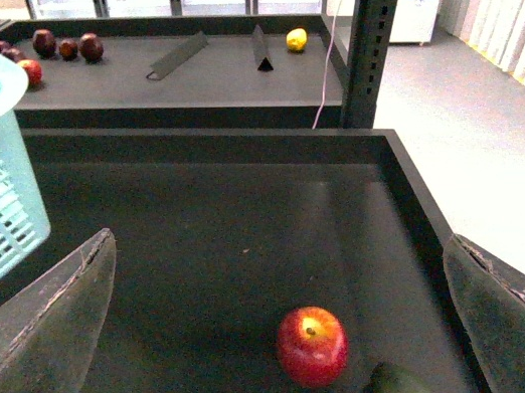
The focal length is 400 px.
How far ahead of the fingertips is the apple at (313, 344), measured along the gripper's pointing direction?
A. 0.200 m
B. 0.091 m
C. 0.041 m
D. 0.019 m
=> A. 0.200 m
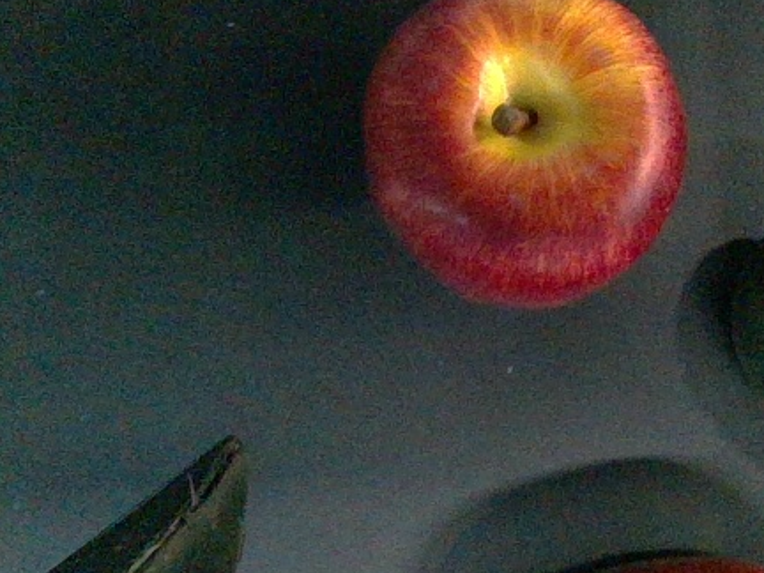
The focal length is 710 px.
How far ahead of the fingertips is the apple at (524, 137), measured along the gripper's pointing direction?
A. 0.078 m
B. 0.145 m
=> A. 0.078 m
